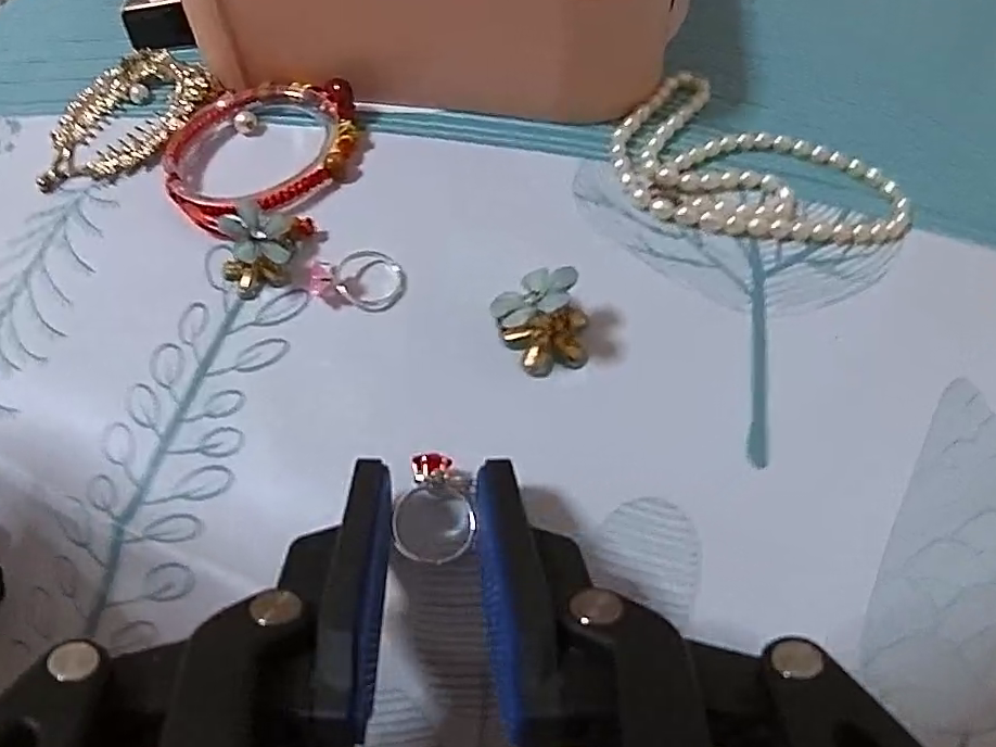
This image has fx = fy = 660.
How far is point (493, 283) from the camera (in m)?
0.16
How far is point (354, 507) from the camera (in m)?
0.10
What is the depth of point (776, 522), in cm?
11.7
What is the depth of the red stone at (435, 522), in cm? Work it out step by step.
Real size ≈ 2.3 cm
Endpoints: (433, 565), (439, 452)
Size in the image = √((439 − 433)² + (565 − 452)²) = 113 px
Distance = focal length × real size ÷ size in the image = 660 × 2.3 ÷ 113 = 13.4 cm
